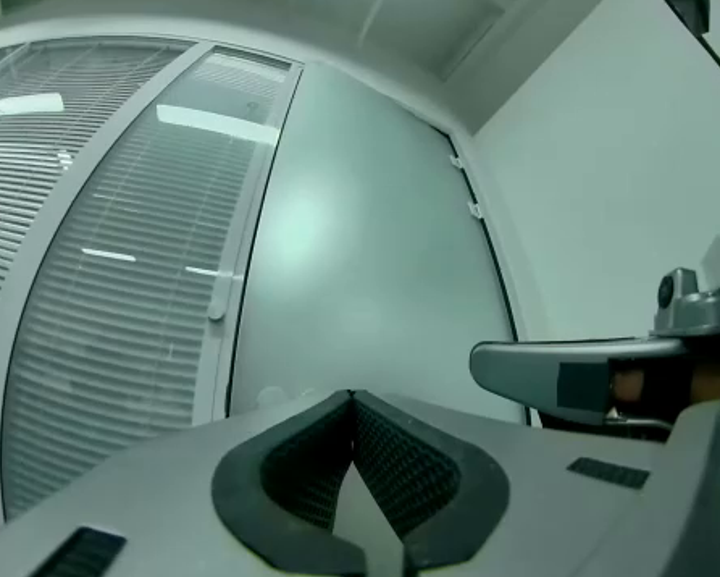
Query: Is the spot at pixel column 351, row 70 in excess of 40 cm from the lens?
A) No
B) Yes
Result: B) Yes
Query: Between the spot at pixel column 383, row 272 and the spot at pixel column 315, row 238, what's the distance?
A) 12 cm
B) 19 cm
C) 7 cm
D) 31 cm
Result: B) 19 cm
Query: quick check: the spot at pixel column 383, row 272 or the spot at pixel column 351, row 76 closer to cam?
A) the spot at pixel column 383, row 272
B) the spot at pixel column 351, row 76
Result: A) the spot at pixel column 383, row 272
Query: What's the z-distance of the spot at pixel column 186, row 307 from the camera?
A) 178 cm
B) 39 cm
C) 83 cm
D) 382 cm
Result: B) 39 cm
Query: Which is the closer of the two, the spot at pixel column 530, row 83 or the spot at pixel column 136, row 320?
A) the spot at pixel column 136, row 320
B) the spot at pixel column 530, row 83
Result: A) the spot at pixel column 136, row 320
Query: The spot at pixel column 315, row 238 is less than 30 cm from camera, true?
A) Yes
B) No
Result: B) No
